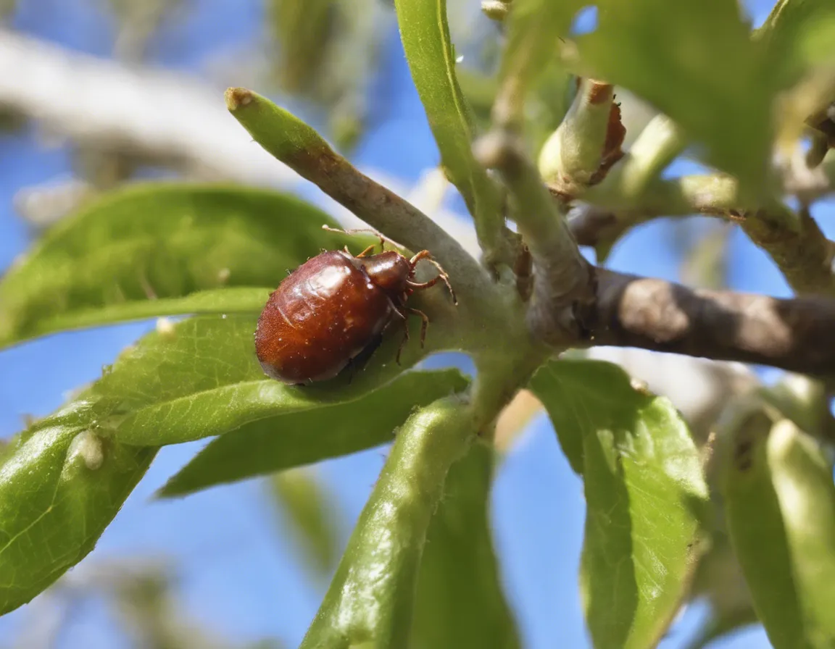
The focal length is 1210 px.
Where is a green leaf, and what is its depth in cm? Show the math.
Location: (216, 383)
Endpoints: (104, 393), (422, 353)
Size in pixels = √((422 − 104)² + (393 − 353)²) = 321 px
Physical size ≈ 1.3 cm
Depth = focal length × physical size ÷ size in pixels = 1210 × 1.3 ÷ 321 = 4.9 cm
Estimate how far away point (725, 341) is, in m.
0.049
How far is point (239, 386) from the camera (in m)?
0.050
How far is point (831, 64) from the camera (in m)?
0.034
